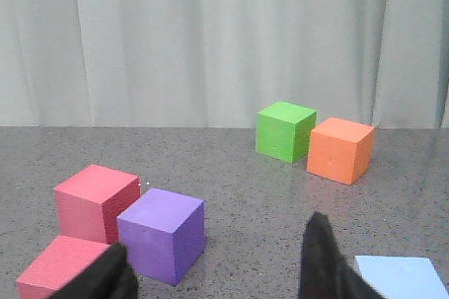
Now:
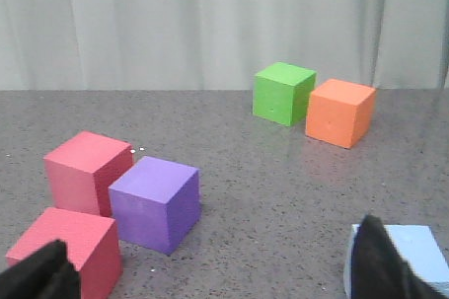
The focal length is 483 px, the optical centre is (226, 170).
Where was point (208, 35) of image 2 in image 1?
[214, 75]
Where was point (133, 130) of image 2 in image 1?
[140, 165]
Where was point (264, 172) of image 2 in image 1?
[268, 206]
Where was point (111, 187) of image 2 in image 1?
[119, 217]
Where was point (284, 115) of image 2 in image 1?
[286, 152]
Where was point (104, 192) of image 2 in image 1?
[112, 223]
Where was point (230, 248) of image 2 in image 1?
[234, 279]
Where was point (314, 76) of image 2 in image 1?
[314, 115]
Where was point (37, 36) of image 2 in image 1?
[49, 74]
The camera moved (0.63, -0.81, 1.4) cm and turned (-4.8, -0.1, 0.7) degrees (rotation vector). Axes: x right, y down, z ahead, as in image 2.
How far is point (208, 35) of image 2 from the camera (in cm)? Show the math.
In image 1: (214, 75)
Lens distortion: small
Corrected for the turn = (214, 75) rotated by (4.8, 0.1, -0.7) degrees = (213, 32)
Shift in x = 213 − 208 = 5 px, too small to triangulate
Depth ≈ 71.7 cm
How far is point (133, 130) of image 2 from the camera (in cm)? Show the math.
In image 1: (140, 165)
Lens distortion: small
Corrected for the turn = (140, 165) rotated by (4.8, 0.1, -0.7) degrees = (140, 125)
Shift in x = 140 − 133 = 7 px, too small to triangulate
Depth ≈ 64.5 cm
